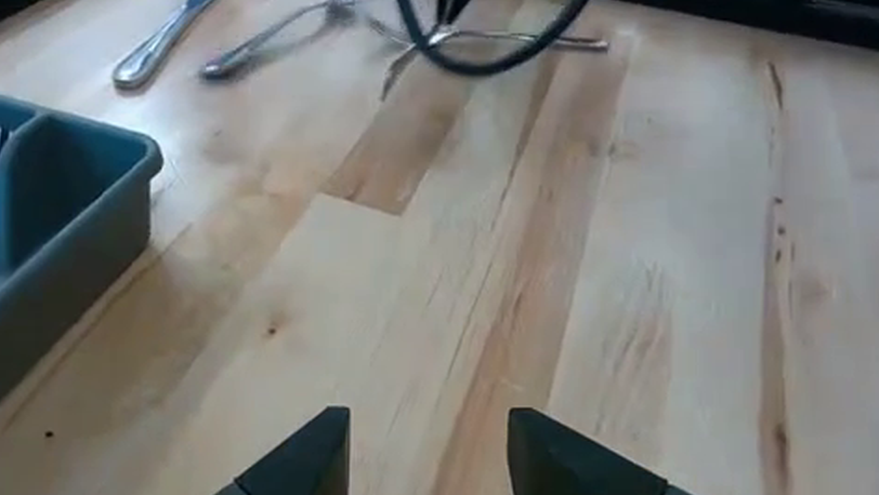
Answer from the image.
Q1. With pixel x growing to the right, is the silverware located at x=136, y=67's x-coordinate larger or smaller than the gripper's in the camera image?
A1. smaller

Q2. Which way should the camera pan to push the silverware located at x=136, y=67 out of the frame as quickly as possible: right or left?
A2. right

